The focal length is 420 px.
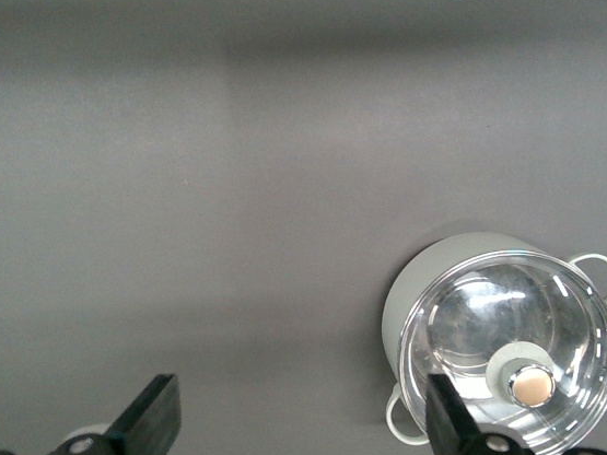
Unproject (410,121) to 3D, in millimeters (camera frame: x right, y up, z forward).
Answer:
(140, 137, 549)

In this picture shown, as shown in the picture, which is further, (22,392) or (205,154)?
(22,392)

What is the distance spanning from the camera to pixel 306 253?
0.57 meters

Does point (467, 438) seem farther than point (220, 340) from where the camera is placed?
No

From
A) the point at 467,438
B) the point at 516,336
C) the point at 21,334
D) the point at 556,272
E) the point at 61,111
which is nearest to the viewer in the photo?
the point at 467,438

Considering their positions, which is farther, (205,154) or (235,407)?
(235,407)

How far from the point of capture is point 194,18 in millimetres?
546

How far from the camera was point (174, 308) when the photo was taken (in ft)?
1.94

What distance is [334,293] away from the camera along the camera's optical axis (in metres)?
0.58

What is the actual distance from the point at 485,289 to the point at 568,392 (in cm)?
15.4

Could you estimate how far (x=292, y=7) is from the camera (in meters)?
0.54

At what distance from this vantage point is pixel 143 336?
0.60 meters

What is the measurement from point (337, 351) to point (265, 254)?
0.17 metres

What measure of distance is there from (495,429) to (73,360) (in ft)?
1.89

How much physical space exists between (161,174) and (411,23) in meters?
0.38

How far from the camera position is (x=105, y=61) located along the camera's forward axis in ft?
1.83

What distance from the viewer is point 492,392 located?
1.408ft

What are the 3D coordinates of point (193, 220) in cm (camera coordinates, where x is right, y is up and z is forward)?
(-14.8, 0.9, 57.5)

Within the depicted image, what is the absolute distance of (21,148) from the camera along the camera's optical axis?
57.4 cm

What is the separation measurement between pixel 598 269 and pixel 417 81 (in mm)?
355

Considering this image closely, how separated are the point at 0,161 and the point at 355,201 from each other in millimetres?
475

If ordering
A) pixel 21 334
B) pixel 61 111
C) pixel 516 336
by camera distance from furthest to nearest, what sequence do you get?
pixel 21 334 → pixel 61 111 → pixel 516 336

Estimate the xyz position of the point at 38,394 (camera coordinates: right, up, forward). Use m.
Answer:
(-0.380, -0.240, 0.613)
